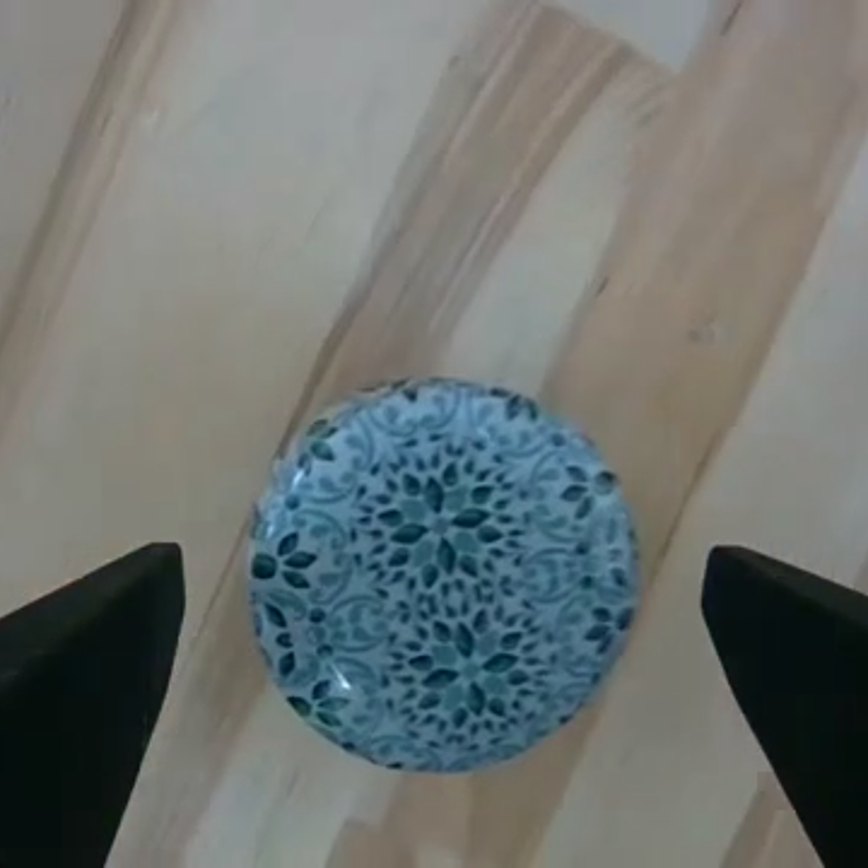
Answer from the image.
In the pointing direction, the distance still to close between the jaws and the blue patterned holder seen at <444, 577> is 26 mm.
